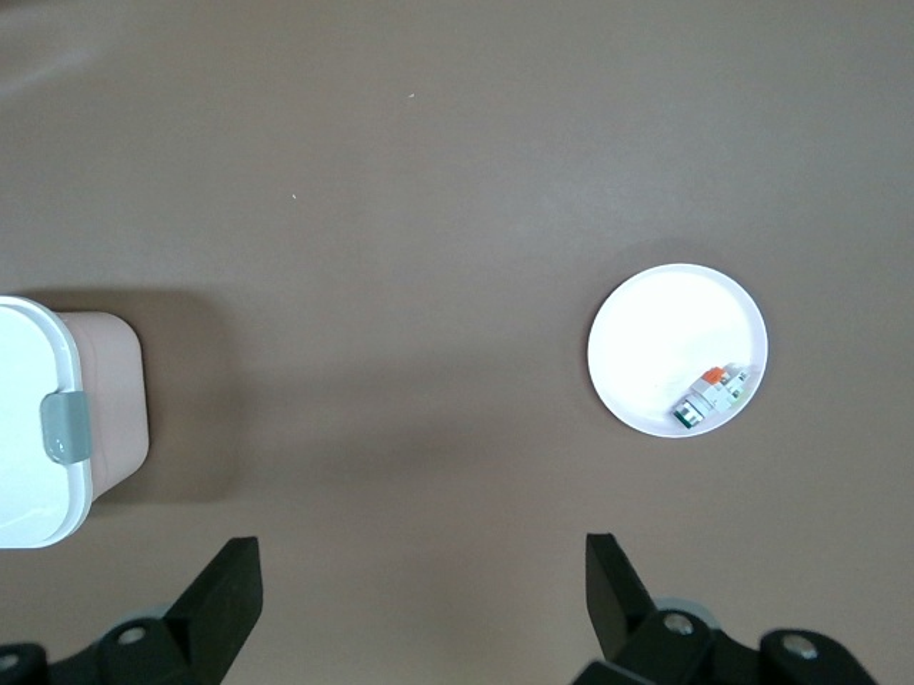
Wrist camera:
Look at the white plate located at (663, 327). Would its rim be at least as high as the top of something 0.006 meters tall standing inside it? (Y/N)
Y
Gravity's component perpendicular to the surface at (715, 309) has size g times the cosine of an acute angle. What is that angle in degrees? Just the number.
2
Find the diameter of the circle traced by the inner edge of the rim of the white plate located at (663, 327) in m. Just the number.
0.174
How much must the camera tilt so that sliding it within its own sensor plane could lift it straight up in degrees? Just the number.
81
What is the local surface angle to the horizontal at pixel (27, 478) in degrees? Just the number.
1
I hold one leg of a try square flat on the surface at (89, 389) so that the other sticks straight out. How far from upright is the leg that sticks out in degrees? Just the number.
70
